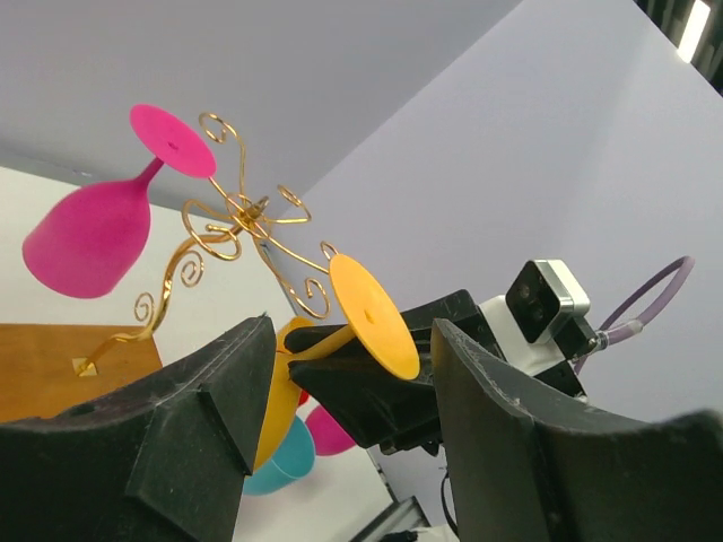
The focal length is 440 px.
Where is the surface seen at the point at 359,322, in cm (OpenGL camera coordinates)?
(-0.3, -2.2, -20.6)

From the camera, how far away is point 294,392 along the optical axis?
0.778ft

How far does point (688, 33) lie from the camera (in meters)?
2.79

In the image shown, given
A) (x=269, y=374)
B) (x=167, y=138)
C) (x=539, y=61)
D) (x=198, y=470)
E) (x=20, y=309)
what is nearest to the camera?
(x=198, y=470)

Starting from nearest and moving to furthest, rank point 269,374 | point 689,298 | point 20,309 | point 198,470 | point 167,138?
point 198,470, point 269,374, point 167,138, point 20,309, point 689,298

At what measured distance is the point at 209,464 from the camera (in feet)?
0.29

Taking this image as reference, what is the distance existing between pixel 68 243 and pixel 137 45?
400mm

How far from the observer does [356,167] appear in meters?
1.07

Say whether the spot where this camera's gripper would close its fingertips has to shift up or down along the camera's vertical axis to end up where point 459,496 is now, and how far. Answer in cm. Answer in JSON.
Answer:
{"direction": "down", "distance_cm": 3.5}

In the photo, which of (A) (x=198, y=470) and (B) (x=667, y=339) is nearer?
(A) (x=198, y=470)

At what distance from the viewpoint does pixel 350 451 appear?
86.7 cm

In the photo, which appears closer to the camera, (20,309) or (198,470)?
(198,470)

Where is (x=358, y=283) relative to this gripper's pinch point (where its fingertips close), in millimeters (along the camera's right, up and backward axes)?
(1, 12, -83)

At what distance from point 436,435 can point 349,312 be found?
4.58 inches

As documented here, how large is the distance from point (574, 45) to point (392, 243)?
538 mm

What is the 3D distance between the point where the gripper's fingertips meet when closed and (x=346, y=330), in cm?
8.6

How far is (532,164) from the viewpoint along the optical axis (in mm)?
884

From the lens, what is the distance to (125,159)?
0.78 m

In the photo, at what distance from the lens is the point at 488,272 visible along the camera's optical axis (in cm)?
90.7

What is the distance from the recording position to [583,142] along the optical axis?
84.6 cm

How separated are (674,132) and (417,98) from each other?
513 millimetres

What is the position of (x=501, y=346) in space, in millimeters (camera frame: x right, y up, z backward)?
(83, -44, -273)

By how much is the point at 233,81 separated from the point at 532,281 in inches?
26.26

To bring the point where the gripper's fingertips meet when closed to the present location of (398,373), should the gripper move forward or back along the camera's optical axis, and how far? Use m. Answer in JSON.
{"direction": "forward", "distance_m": 0.056}

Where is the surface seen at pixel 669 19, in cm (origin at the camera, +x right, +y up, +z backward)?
(199.5, 168.4, -288.1)

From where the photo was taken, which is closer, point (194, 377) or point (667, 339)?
point (194, 377)

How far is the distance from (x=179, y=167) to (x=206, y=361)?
276 mm
